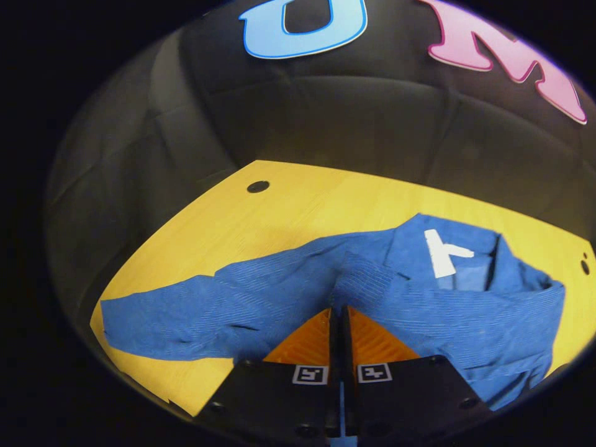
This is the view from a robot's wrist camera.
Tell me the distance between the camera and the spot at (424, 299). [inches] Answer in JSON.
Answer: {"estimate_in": 7.0}
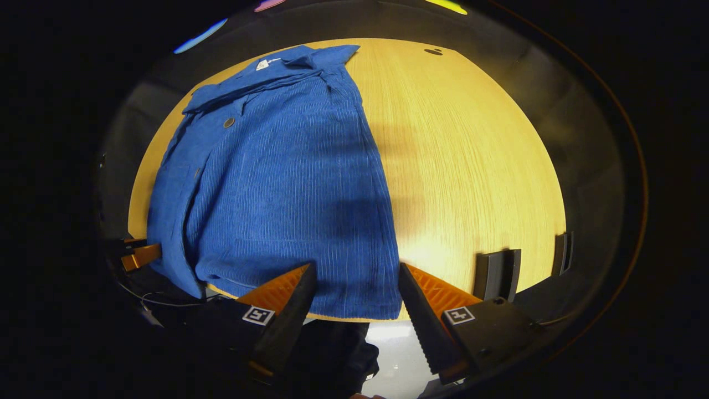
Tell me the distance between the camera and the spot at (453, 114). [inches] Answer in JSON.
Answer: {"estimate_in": 7.3}
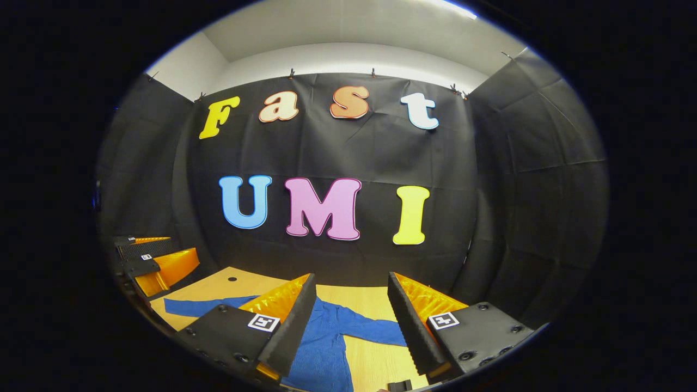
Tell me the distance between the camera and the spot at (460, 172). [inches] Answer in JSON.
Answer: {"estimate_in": 31.0}
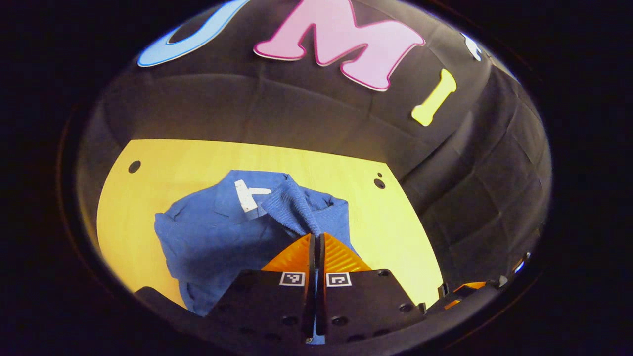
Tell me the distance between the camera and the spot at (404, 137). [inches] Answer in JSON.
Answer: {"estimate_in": 21.3}
